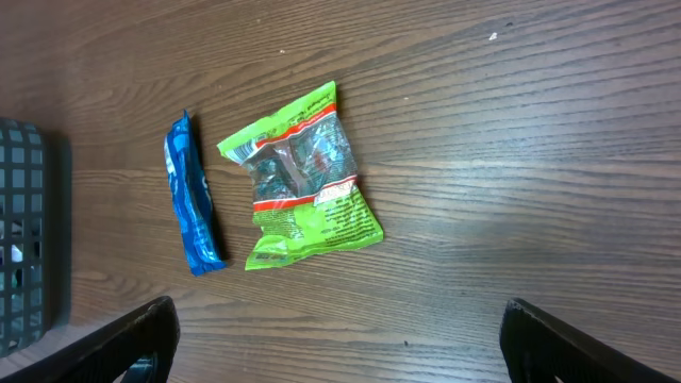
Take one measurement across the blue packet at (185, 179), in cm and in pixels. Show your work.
Actual size ≈ 18.7 cm
Opposite edges: (172, 125), (209, 271)
Size in pixels = √((209 - 172)² + (271 - 125)²) = 151 px
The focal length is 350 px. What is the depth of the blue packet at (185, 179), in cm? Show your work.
Depth = focal length · actual size / size in pixels = 350 · 18.7 / 151 = 43.3 cm
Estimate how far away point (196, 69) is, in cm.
44.4
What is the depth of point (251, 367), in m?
0.407
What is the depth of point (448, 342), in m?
0.309
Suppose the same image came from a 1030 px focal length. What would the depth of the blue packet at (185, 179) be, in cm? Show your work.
Depth = focal length · actual size / size in pixels = 1030 · 18.7 / 151 = 127.6 cm
